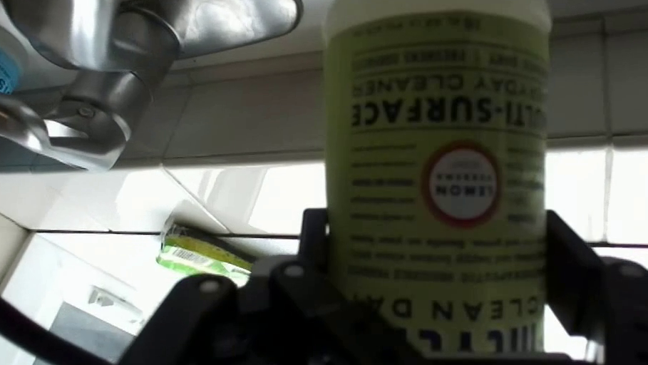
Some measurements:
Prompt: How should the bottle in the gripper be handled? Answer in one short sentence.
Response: Hold it firmly around the body and keep it steady so it doesn't slip or spill.

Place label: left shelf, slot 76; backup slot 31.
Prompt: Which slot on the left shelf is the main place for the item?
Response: Slot 76

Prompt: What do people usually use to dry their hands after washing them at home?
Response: A hand towel

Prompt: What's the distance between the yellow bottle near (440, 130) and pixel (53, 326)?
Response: About 0.669 m apart.

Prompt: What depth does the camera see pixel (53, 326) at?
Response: It's 0.656 m away.

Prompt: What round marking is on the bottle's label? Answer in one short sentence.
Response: It has a pale circle with a red border and the word "lemon" inside.

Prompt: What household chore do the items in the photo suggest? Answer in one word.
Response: Cleaning

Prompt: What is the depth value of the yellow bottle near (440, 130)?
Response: Depth: 0.130 m.

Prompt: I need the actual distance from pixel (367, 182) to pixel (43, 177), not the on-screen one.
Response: roughly 0.429 m

